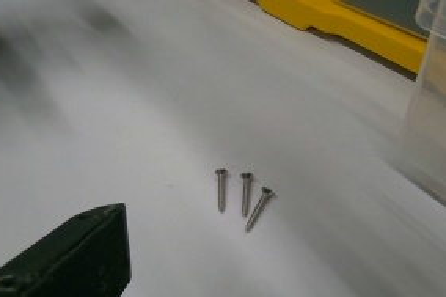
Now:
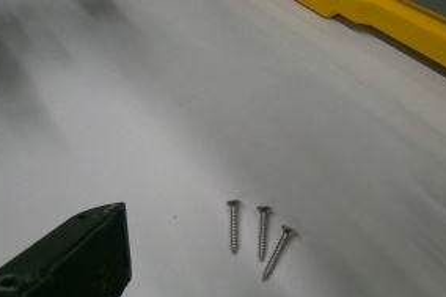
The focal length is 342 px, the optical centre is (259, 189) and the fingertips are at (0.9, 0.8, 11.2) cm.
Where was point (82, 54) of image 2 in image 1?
[89, 62]
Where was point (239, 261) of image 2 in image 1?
[225, 217]
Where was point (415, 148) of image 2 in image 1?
[373, 127]
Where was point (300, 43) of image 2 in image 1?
[279, 50]
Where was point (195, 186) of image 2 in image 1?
[187, 161]
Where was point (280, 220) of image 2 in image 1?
[260, 185]
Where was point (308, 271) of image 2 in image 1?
[284, 223]
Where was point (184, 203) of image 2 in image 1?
[178, 175]
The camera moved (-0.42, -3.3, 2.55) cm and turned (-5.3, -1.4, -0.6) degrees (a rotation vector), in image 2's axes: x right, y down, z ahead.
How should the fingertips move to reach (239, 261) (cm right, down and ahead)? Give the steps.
In image 1: (225, 217)
Lens distortion: small
Corrected for the turn = (225, 217) rotated by (5.3, 1.4, 0.6) degrees = (233, 185)
Shift in y = 185 - 261 = -76 px
Pixels from centre = 185 - 189 = -4 px
Depth = (focal length * move down - pixels from centre * move ahead) / shift = (342 * (-3.3) - (-4) * 2.55) / (-76) = (-1128.6 - (-10.2)) / (-76) = -1118.4 / (-76) = 14.7 cm
Right of the camera = (x - centre x) * depth / focal length = (239 - 259) * 14.7 / 342 = -0.9 cm
Down from the camera = (y - centre y) * depth / focal length = (261 - 189) * 14.7 / 342 = 3.1 cm
Offset = (right, down, depth) - fingertips = (-0.9, 3.1, 14.7) - (0.9, 0.8, 11.2) = (-1.8, 2.3, 3.5) cm
Between the fingers? no
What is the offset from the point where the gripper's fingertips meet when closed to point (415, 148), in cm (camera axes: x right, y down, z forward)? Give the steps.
In image 1: (373, 127)
Lens distortion: small
Corrected for the turn = (373, 127) rotated by (5.3, 1.4, 0.6) degrees = (386, 94)
Shift in y = 94 - 148 = -54 px
Pixels from centre = 94 - 189 = -95 px
Depth = (focal length * move down - pixels from centre * move ahead) / shift = (342 * (-3.3) - (-95) * 2.55) / (-54) = (-1128.6 - (-242.25)) / (-54) = -886.35 / (-54) = 16.4 cm
Right of the camera = (x - centre x) * depth / focal length = (415 - 259) * 16.4 / 342 = 7.5 cm
Down from the camera = (y - centre y) * depth / focal length = (148 - 189) * 16.4 / 342 = -2.0 cm
Offset = (right, down, depth) - fingertips = (7.5, -2.0, 16.4) - (0.9, 0.8, 11.2) = (6.6, -2.8, 5.2) cm
Between the fingers? no
